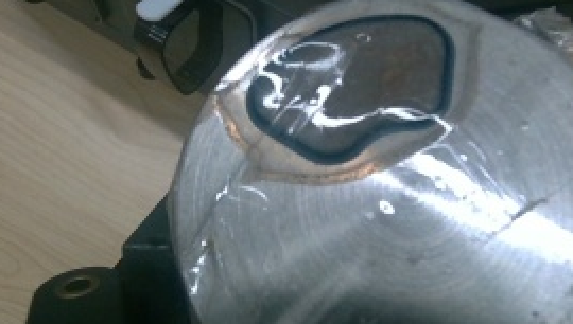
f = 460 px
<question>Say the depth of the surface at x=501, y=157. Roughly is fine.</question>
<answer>7 cm</answer>
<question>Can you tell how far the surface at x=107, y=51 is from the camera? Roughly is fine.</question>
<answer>33 cm</answer>
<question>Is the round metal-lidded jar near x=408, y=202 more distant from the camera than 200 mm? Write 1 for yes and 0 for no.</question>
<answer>0</answer>
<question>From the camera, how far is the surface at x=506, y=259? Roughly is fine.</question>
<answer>7 cm</answer>
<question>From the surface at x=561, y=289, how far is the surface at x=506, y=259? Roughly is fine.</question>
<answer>1 cm</answer>
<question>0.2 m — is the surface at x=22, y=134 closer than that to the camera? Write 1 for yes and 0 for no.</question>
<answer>0</answer>
